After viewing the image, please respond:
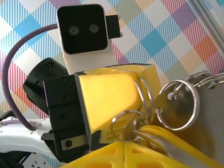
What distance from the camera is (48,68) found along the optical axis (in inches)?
9.06

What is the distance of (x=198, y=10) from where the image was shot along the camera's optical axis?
73.8 cm

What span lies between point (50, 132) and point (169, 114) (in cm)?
26.2

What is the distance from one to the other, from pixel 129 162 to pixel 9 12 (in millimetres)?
788

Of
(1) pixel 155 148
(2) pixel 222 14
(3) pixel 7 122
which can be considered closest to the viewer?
(1) pixel 155 148

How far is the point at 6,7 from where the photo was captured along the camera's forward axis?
0.68 m

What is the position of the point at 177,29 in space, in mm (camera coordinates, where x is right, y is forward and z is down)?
(281, 756, -234)

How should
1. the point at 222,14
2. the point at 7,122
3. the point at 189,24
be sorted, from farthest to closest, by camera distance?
the point at 189,24 → the point at 222,14 → the point at 7,122

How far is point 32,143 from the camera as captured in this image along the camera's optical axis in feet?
1.04

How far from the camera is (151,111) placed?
0.09m

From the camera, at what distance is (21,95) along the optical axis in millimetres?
743

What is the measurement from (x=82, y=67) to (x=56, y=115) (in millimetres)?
48

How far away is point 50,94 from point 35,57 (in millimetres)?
637

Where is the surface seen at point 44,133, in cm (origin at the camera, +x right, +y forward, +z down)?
(-11.3, 30.8, 8.2)

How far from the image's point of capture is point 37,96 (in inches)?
8.98

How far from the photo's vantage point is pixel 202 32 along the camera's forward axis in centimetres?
77.0

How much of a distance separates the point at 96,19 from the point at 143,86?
10.4cm

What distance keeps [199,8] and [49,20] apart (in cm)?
61.1

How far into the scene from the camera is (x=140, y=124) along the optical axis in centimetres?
9.4

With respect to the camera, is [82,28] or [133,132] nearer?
[133,132]

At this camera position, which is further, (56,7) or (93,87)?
(56,7)

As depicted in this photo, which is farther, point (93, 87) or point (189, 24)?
point (189, 24)

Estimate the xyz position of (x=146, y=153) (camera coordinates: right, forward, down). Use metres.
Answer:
(0.015, 0.076, 0.029)
